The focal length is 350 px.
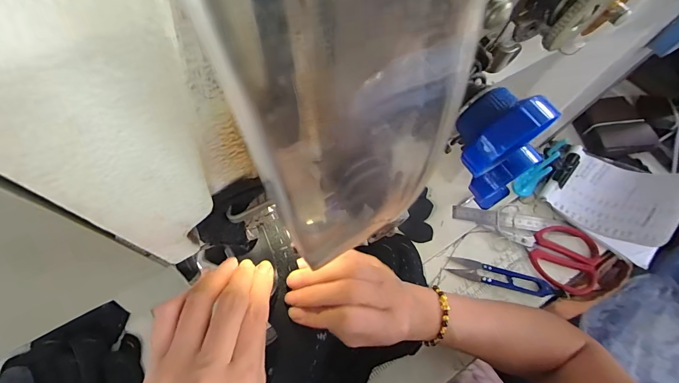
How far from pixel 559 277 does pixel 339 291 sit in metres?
0.35

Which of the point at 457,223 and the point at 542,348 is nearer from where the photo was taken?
the point at 542,348

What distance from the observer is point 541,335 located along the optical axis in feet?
1.16

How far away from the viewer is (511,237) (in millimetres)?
469

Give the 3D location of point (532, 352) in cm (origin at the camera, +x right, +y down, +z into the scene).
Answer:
(19.2, 16.0, 34.8)

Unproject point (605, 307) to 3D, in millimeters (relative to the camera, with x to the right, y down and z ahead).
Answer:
(468, 203, 616)

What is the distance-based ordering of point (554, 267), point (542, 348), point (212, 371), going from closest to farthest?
point (212, 371), point (542, 348), point (554, 267)

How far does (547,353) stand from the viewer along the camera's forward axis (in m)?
0.35

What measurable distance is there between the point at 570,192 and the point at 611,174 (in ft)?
0.22

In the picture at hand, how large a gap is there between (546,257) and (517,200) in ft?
0.29

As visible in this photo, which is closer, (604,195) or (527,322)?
(527,322)

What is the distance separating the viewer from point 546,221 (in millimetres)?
489

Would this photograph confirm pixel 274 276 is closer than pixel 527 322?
Yes

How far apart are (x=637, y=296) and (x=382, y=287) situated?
66.1 centimetres

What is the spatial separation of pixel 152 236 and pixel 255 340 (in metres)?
0.12

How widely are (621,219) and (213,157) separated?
53.2cm

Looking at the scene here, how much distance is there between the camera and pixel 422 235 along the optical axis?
0.46m

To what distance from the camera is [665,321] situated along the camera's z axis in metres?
0.62

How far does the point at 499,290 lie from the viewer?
432 millimetres

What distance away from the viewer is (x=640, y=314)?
631mm

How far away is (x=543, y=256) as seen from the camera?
453mm

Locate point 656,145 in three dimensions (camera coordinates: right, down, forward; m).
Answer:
(0.490, -0.070, 0.541)

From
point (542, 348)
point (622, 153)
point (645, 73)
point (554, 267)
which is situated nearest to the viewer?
point (542, 348)
